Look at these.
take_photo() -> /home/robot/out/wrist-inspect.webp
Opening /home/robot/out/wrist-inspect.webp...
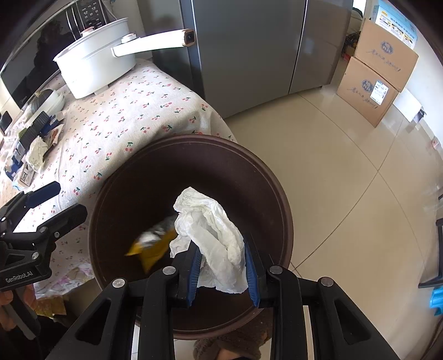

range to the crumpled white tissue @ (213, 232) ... 11 cm.
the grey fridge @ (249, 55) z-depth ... 37 cm.
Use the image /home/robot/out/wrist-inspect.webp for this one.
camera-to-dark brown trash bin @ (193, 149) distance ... 24 cm.
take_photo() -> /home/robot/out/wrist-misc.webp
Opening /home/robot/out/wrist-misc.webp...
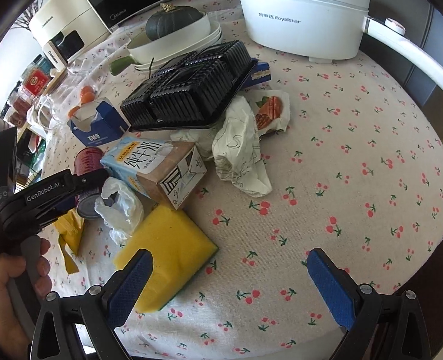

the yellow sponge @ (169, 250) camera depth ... 13 cm.
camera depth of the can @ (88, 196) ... 16 cm.
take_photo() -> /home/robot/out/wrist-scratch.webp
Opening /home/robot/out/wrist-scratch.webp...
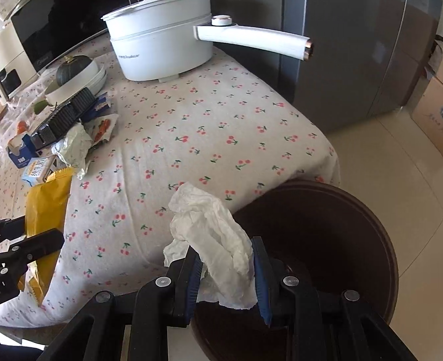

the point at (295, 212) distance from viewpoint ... 28 cm.
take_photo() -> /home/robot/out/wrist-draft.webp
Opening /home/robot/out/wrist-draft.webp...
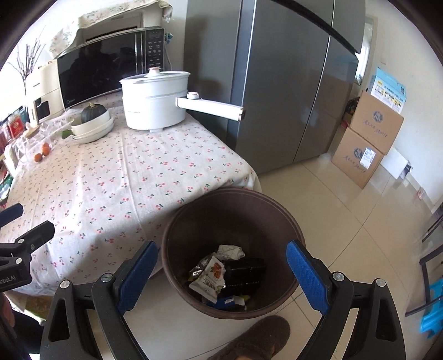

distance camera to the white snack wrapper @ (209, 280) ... 37 cm.
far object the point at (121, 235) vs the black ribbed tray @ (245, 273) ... The black ribbed tray @ (245, 273).
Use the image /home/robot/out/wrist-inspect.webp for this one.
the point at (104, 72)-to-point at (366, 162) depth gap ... 28 cm.
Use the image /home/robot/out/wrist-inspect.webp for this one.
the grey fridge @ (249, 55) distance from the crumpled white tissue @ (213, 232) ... 52 cm.
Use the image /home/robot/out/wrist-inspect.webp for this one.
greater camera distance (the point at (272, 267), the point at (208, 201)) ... The point at (208, 201).
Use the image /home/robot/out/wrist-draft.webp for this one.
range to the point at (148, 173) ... 34 cm.
